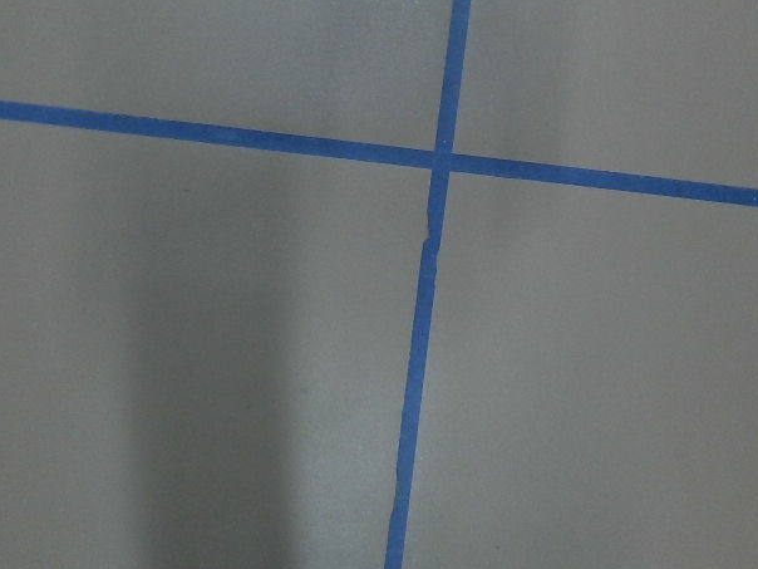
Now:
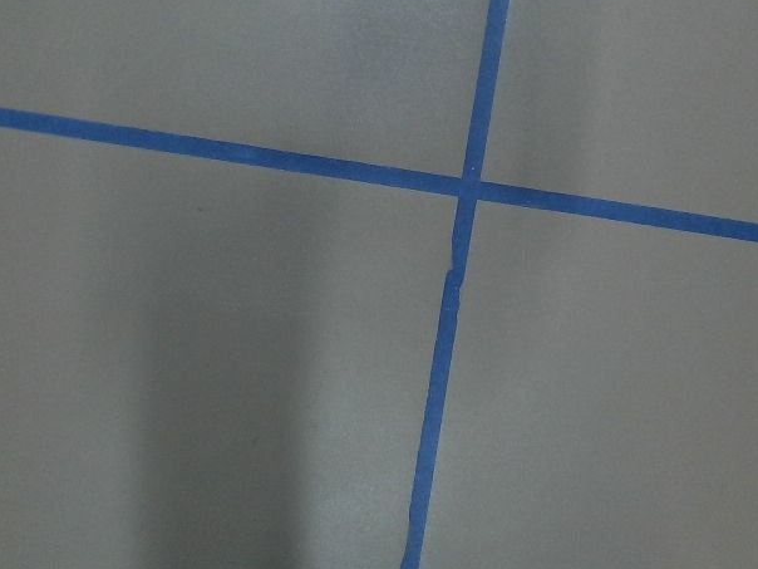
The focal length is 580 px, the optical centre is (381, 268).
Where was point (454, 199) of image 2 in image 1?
[428, 171]
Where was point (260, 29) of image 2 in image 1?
[236, 14]
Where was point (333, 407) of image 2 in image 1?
[320, 373]
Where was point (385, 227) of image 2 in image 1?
[363, 201]
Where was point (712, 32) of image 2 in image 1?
[667, 3]
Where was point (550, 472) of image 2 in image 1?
[527, 426]
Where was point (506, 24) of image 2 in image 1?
[471, 2]
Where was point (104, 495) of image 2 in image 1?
[107, 464]
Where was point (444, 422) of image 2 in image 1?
[426, 383]
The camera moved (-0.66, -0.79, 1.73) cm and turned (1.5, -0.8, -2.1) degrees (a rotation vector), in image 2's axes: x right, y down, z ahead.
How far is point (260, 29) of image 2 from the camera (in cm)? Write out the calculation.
In image 1: (236, 14)
Lens distortion: small
Corrected for the turn = (236, 14) rotated by (-1.5, 0.8, 2.1) degrees = (255, 28)
Disparity in x = 255 - 260 = -5 px, too small to triangulate
Depth ≈ 30.3 cm
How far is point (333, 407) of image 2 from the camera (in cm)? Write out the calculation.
In image 1: (320, 373)
Lens distortion: small
Corrected for the turn = (320, 373) rotated by (-1.5, 0.8, 2.1) degrees = (324, 386)
Disparity in y = 386 - 407 = -21 px
Pixels from centre = 386 - 268 = 118 px
Depth = (focal length * move down - pixels from centre * move ahead) / disparity = (580 * (-0.79) - 118 * 1.73) / (-21) = (-458.2 - 204.14) / (-21) = -662.34 / (-21) = 31.5 cm
